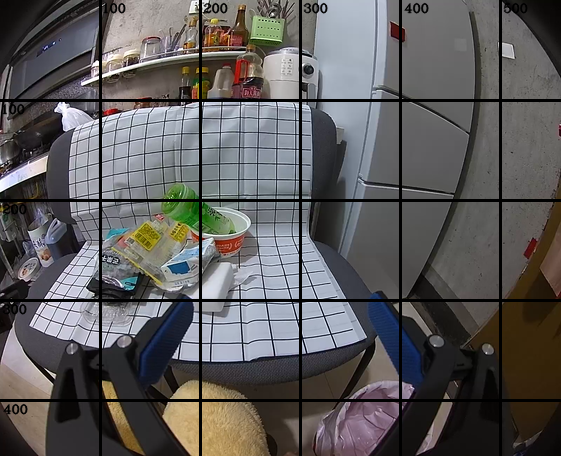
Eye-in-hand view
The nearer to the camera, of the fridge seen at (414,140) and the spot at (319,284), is the spot at (319,284).
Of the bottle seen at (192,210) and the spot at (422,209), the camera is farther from the spot at (422,209).
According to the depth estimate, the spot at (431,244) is seventy-eight centimetres from the camera.
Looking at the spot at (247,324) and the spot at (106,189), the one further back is the spot at (106,189).
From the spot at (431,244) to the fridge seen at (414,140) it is fifty-one centimetres.
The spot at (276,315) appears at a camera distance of thirty-four centimetres.
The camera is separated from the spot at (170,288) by thirty-three centimetres.
